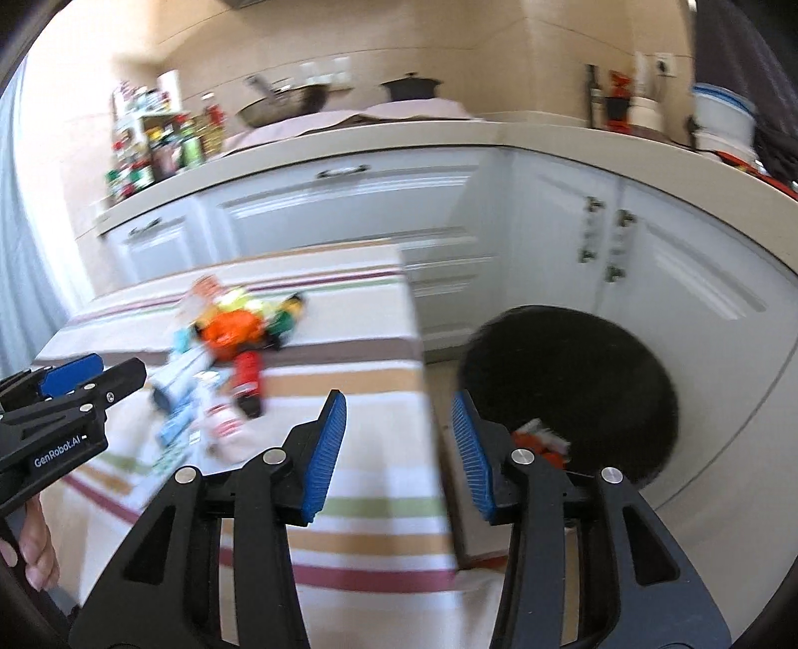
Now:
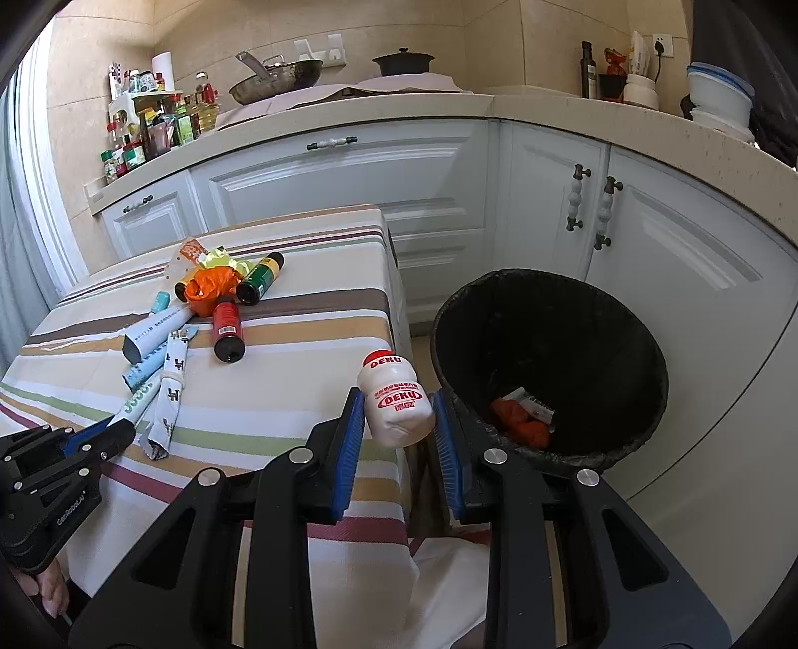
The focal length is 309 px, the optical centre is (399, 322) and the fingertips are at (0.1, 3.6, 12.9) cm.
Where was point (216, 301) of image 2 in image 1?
[239, 348]
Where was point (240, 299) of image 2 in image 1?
[262, 346]
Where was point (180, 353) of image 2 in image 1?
[206, 402]
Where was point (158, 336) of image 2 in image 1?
[186, 384]
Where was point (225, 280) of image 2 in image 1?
[246, 325]
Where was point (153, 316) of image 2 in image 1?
[177, 360]
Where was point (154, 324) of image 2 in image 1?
[180, 371]
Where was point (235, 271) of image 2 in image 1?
[255, 314]
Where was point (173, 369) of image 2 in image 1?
[201, 419]
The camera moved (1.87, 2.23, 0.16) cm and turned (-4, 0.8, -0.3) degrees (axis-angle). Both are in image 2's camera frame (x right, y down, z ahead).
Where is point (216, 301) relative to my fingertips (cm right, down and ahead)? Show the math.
Match in image 1: (239, 348)
Lens distortion: too large to triangulate
Depth ≈ 23.0 cm
Right of the camera ≈ -15.7 cm
Down from the camera ≈ -1.7 cm
From the fingertips = (right, down, depth) - fingertips = (-15.7, -1.7, 23.0) - (0.1, 3.6, 12.9) = (-15.8, -5.3, 10.1) cm
Between the fingers? no
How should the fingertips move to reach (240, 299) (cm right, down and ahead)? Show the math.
Match in image 1: (262, 346)
Lens distortion: too large to triangulate
Depth ≈ 24.8 cm
Right of the camera ≈ -14.2 cm
Down from the camera ≈ -2.0 cm
From the fingertips = (right, down, depth) - fingertips = (-14.2, -2.0, 24.8) - (0.1, 3.6, 12.9) = (-14.3, -5.6, 11.9) cm
Between the fingers? no
